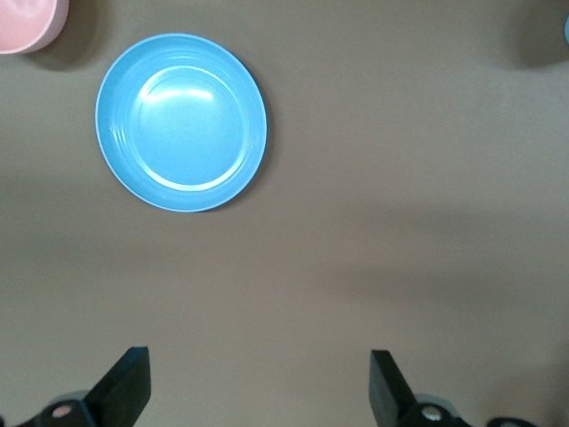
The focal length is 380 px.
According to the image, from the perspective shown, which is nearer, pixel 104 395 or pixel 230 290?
pixel 104 395

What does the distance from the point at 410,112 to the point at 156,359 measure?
475 millimetres

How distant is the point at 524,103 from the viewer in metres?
0.43

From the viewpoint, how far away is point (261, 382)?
53.1 centimetres

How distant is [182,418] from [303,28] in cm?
56.0

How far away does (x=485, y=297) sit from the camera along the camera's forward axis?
1.590 ft

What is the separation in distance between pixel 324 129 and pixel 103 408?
386mm

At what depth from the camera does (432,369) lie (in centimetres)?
51.2

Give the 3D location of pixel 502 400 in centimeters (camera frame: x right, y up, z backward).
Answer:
(31.0, -26.6, -51.9)

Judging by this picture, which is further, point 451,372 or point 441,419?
point 451,372

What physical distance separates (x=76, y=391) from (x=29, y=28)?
1.612ft

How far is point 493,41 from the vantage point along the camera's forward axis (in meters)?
0.42

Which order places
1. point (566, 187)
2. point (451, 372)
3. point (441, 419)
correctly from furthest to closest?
point (451, 372) > point (566, 187) > point (441, 419)

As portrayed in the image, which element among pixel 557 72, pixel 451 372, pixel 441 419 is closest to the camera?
pixel 441 419

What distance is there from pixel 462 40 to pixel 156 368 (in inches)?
22.78

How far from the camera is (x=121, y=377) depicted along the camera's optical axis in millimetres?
124

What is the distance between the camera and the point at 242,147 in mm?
450

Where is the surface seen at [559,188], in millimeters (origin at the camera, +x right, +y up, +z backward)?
(335, 31, -449)

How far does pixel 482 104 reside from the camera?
43.2cm

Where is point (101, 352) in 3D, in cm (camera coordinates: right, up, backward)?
(-26.4, -20.1, -53.3)

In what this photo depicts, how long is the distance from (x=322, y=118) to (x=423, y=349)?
338mm

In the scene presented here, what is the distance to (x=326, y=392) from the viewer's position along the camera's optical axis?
20.86 inches

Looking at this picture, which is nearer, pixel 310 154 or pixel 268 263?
pixel 310 154
